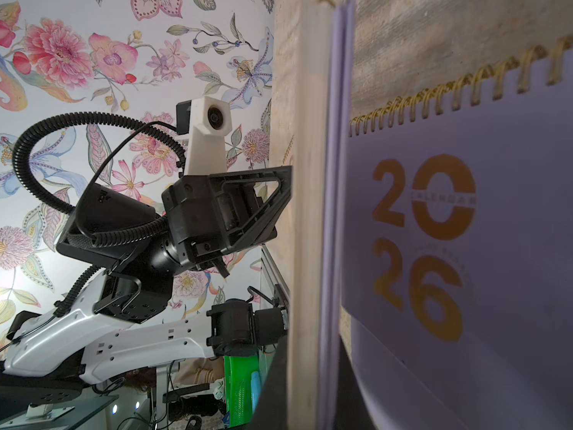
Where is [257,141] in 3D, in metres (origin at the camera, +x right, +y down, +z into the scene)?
(-0.080, -0.200, 0.746)

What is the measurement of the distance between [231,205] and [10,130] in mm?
699

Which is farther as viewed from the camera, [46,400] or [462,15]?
[46,400]

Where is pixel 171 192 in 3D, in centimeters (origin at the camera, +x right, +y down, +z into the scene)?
(-9.3, -1.7, 21.5)

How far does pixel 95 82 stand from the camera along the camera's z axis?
0.626 m

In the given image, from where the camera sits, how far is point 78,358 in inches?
15.84

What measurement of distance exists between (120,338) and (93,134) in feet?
1.548

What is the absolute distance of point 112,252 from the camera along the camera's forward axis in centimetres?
24.4

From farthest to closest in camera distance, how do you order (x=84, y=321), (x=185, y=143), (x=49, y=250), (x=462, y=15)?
(x=49, y=250) > (x=84, y=321) > (x=185, y=143) > (x=462, y=15)

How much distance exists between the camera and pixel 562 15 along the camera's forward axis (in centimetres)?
10.5

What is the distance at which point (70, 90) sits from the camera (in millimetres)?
616

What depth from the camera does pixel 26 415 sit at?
373 mm

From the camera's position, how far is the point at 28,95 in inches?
23.58

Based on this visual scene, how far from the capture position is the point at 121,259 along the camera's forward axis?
254mm

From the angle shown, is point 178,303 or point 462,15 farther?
point 178,303

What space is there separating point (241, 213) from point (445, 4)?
0.206 m

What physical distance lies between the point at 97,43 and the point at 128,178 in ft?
0.954

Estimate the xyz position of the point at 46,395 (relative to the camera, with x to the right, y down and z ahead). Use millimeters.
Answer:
(-317, 223, 367)

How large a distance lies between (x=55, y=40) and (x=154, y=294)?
645 millimetres

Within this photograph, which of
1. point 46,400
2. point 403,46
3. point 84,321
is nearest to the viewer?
point 403,46

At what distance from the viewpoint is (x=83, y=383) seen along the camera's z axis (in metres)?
0.409

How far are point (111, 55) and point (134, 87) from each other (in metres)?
0.076

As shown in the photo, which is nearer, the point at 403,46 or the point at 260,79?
the point at 403,46
